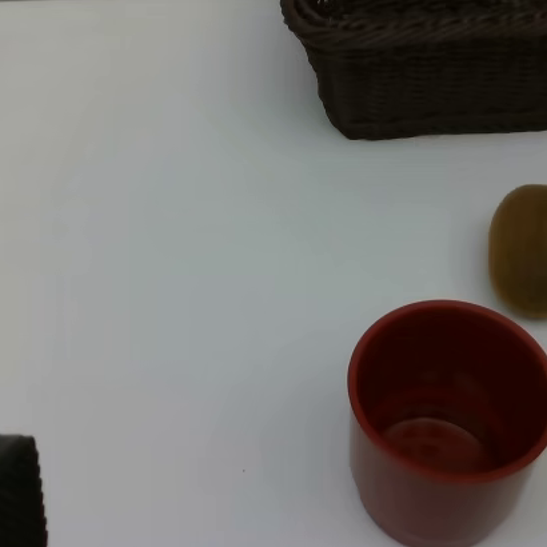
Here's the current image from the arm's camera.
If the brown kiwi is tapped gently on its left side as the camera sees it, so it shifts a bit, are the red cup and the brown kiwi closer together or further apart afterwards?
further apart
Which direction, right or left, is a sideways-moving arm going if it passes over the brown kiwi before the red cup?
left
